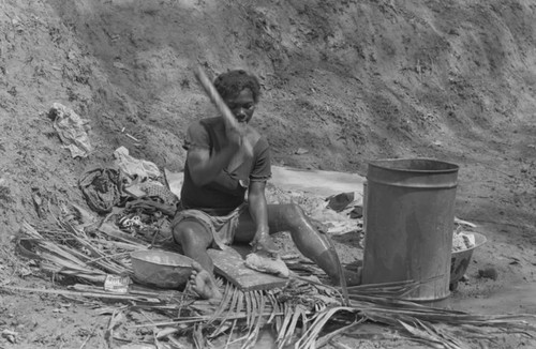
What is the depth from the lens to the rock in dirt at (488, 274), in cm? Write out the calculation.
Edge pixels: (478, 271), (498, 274)
True size parallel to the image plane ≈ 14.3 cm
Size in pixels = sqrt((498 - 478)^2 + (274 - 271)^2) = 20 px
Focal length ≈ 770 px
Distance from the camera = focal length * true size / size in pixels = 770 * 14.3 / 20 = 550.5 cm
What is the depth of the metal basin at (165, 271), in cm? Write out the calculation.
Edge pixels: (129, 262), (191, 274)
True size parallel to the image plane ≈ 34.1 cm
Size in pixels = sqrt((191 - 129)^2 + (274 - 262)^2) = 63 px
Distance from the camera = focal length * true size / size in pixels = 770 * 34.1 / 63 = 416.8 cm
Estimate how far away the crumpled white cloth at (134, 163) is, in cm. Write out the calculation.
Edge pixels: (112, 153), (158, 178)
True size parallel to the image plane ≈ 44.1 cm
Size in pixels = sqrt((158 - 112)^2 + (178 - 153)^2) = 52 px
Distance from the camera = focal length * true size / size in pixels = 770 * 44.1 / 52 = 653.0 cm
